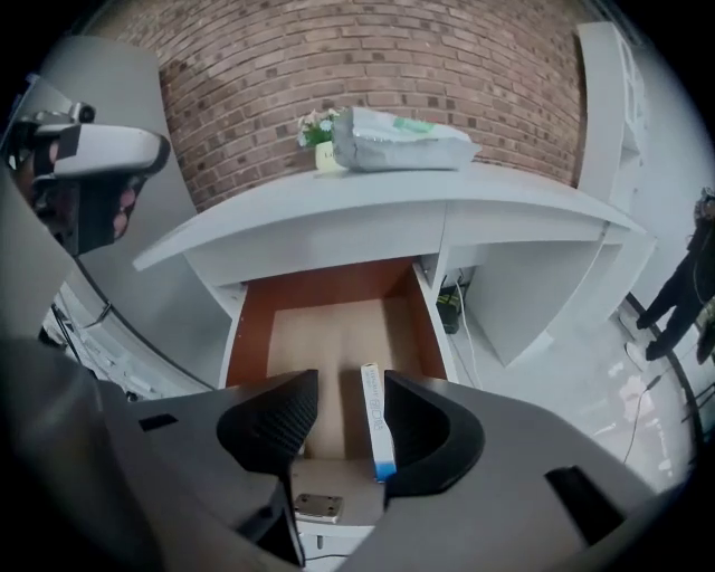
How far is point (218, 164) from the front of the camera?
0.460 metres

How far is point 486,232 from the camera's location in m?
0.156

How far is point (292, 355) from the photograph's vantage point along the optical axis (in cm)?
27.2

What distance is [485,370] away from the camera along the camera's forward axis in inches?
24.81

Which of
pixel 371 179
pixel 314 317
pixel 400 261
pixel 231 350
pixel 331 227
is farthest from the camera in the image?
pixel 314 317

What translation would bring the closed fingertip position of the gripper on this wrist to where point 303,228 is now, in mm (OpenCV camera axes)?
(-41, -105, 35)

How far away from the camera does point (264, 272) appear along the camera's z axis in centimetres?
17.0

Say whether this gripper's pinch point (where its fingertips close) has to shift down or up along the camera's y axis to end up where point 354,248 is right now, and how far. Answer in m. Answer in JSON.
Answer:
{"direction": "up", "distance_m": 0.090}

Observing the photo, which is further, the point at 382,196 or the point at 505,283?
the point at 505,283

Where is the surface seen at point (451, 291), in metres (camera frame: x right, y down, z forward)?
(0.549, 0.025, 0.914)

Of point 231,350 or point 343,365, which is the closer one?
point 231,350

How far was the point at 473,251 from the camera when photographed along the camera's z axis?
0.679 meters

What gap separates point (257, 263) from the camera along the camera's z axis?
16.1cm

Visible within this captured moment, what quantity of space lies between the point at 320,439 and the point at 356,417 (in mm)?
67

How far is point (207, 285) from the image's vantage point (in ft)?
0.577

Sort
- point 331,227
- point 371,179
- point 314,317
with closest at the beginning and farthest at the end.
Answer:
point 371,179 < point 331,227 < point 314,317

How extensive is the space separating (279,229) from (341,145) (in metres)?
0.098

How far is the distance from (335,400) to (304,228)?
244 millimetres

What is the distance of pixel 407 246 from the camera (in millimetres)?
164

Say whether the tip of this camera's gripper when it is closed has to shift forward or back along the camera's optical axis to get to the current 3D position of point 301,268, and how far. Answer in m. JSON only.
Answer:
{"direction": "forward", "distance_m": 0.066}

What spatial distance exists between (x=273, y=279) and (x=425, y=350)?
25.9cm

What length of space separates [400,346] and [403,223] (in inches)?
8.04

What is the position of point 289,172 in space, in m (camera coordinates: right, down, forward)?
(-0.254, -0.428, 0.539)

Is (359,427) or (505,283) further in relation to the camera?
(505,283)

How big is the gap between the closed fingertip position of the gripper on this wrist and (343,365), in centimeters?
17.3

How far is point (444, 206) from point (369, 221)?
2.76 inches

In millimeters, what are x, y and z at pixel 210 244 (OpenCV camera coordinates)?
(-151, -44, 139)
